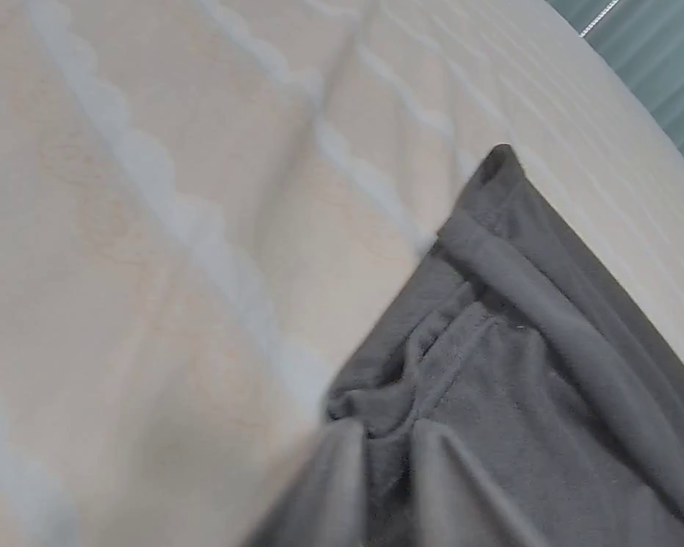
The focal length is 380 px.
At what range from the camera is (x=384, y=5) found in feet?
0.792

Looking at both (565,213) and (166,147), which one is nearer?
(166,147)

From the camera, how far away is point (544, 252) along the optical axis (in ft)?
0.528

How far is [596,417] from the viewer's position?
139mm

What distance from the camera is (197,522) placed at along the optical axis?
7.8cm

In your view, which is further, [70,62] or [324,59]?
[324,59]

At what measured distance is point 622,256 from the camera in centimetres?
24.5

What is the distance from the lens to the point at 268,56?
15.6 centimetres

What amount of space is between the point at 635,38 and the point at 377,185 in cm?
161.4

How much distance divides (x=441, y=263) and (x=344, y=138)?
6.6cm

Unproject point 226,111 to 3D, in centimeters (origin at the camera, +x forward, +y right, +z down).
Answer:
(13.2, -4.4, -5.9)

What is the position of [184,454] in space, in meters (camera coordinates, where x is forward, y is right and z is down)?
(0.084, -0.037, 0.043)

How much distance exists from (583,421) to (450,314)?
8.0 centimetres

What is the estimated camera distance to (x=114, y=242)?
0.317ft

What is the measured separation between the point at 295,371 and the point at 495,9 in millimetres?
553

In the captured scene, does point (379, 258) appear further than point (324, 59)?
No

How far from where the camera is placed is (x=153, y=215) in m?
0.104

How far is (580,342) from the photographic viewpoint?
0.136 m

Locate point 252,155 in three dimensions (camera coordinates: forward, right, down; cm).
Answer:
(12.8, -3.2, -4.1)

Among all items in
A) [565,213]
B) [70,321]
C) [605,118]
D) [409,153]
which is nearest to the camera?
[70,321]

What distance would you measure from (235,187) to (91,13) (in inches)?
4.24

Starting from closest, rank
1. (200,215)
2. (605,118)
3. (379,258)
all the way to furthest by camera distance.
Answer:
1. (200,215)
2. (379,258)
3. (605,118)
